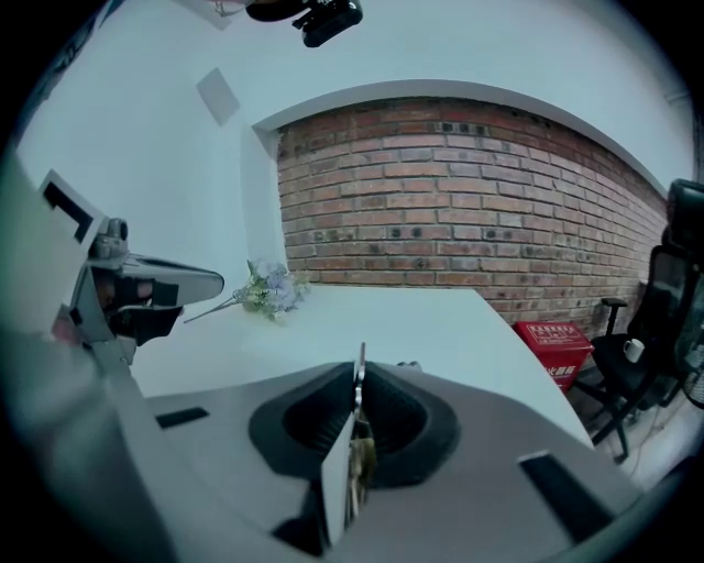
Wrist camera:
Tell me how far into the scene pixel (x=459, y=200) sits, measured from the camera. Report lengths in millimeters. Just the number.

518

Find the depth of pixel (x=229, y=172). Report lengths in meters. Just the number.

0.486

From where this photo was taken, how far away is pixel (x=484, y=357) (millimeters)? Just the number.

180

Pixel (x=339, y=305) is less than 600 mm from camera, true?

yes

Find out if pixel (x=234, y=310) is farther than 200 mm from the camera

yes

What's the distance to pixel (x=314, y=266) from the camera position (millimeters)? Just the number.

736

